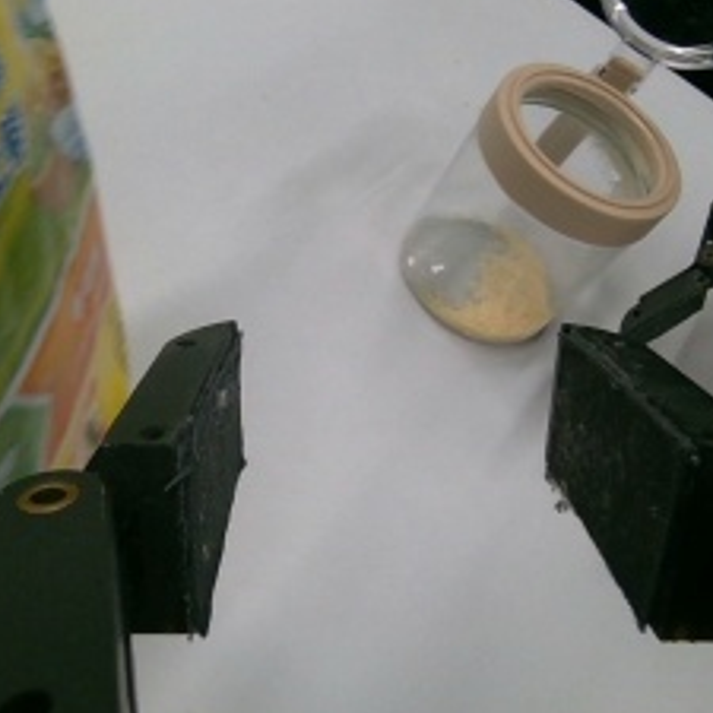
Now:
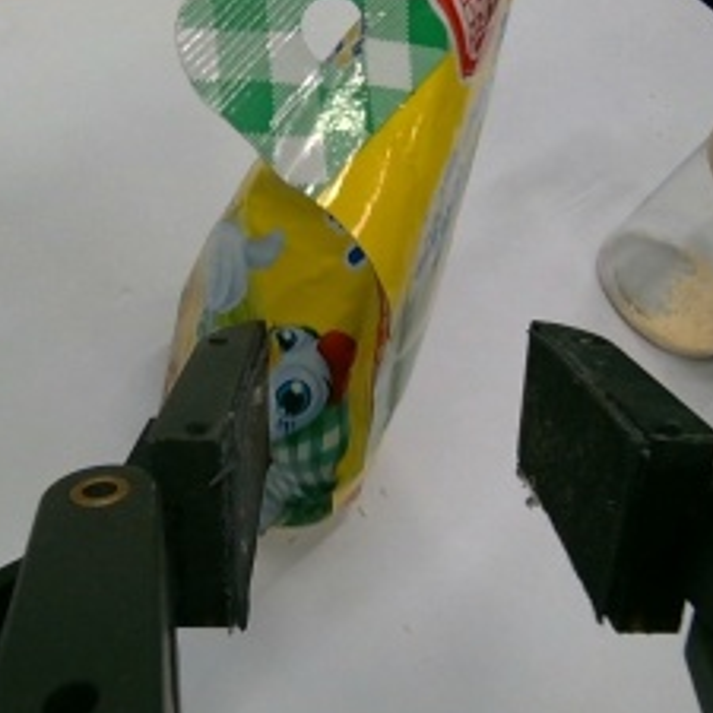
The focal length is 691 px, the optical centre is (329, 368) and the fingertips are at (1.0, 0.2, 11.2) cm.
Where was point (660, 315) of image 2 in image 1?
[468, 304]
